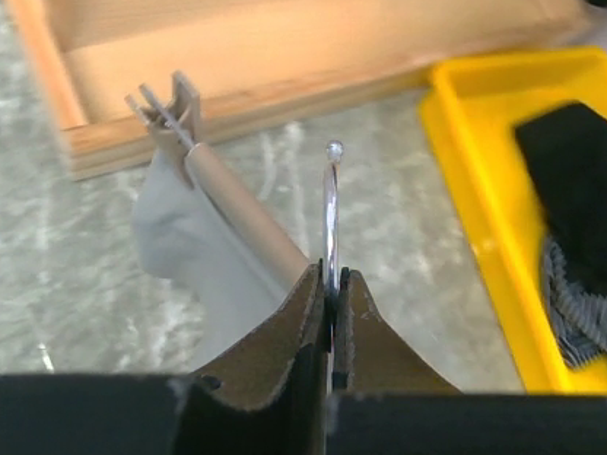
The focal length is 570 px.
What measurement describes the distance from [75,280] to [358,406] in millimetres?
393

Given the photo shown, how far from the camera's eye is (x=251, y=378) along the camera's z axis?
79 millimetres

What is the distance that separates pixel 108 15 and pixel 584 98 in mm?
488

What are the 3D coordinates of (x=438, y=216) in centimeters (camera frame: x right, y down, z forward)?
(12.4, -1.0, 51.6)

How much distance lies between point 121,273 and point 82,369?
0.218 feet

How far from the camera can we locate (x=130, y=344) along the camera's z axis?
395 millimetres

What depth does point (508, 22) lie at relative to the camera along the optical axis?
0.622 metres

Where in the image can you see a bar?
(245, 212)

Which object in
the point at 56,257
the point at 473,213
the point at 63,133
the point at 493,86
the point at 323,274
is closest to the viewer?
the point at 323,274

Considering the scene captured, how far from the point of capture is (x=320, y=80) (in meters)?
0.450

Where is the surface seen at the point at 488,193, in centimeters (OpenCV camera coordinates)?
(15.5, -2.9, 46.5)

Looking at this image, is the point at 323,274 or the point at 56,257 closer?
the point at 323,274

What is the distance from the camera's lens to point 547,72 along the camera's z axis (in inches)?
22.54

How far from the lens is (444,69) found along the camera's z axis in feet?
1.602

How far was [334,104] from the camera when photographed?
49.1cm

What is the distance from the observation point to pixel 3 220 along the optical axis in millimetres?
389

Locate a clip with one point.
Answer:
[172,115]

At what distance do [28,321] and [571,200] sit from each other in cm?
46.4

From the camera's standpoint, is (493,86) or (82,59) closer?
(82,59)
